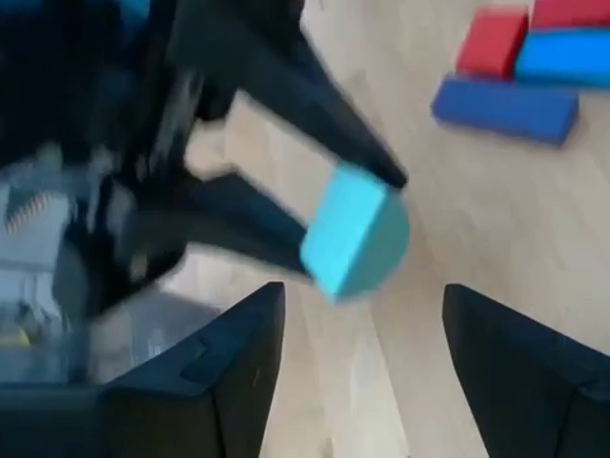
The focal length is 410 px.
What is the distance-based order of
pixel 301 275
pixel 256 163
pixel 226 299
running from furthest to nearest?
pixel 256 163 → pixel 226 299 → pixel 301 275

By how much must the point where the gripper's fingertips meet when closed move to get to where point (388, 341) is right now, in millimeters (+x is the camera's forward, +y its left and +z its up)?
(126, -31, -45)

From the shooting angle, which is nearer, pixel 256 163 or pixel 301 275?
pixel 301 275

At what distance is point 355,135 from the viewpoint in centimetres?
12.1

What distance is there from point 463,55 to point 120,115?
192mm

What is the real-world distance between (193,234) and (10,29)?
7.5 centimetres

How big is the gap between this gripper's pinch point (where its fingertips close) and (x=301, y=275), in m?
0.04

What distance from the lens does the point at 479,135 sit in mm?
236

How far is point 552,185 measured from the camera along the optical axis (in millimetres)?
204

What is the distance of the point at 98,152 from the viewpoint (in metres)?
0.14

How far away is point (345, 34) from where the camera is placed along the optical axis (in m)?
0.33

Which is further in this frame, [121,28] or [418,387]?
[418,387]

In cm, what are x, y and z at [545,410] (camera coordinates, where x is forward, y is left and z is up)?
(6.4, -3.9, -2.9)

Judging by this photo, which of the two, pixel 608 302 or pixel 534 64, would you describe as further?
pixel 534 64

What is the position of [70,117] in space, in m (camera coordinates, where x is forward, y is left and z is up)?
(0.134, 0.074, 0.035)

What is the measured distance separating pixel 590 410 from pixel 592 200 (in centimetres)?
17.6

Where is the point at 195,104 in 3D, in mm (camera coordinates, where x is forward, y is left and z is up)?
(152, 40, 45)

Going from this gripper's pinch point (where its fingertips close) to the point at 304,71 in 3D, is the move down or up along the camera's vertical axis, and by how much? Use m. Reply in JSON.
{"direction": "up", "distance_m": 0.069}

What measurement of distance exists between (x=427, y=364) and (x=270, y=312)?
0.526ft

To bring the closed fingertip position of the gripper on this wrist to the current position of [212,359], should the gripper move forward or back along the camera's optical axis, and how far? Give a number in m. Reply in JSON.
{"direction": "back", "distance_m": 0.042}

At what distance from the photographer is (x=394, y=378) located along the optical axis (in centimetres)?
22.6

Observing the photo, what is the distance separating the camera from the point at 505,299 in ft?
0.67

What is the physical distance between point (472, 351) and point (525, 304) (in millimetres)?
129

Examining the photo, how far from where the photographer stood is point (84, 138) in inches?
5.50

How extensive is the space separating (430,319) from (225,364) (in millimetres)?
181

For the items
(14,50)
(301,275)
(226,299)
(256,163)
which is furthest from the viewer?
(256,163)

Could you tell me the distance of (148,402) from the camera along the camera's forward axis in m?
0.04
